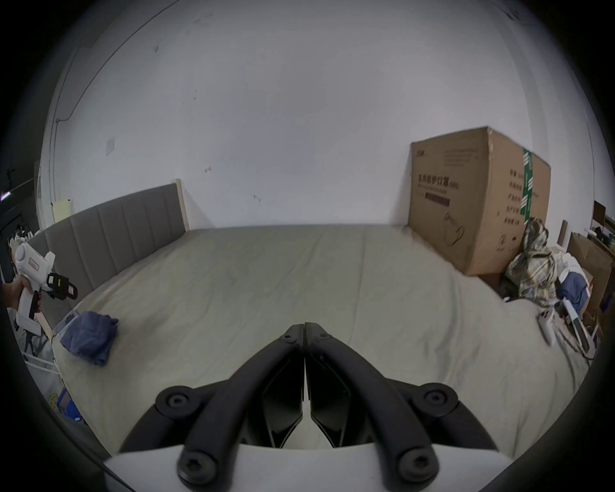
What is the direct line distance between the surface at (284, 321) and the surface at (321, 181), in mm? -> I'd say 820 mm.
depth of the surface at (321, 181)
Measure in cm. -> It's roughly 99.0 cm from the lens.
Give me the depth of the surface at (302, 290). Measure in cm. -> Its depth is about 49.4 cm.
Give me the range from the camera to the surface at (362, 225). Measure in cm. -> That's 100.4 cm.
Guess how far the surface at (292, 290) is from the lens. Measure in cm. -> Estimated at 49.6 cm.
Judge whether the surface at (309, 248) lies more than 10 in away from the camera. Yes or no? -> yes
